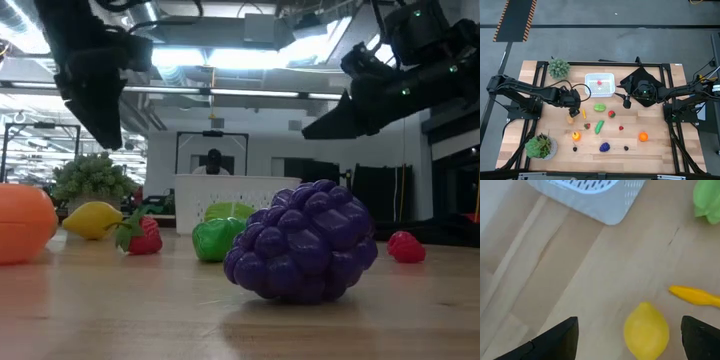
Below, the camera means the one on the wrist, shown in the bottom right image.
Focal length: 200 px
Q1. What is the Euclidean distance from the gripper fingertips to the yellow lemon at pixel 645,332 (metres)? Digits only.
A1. 0.074

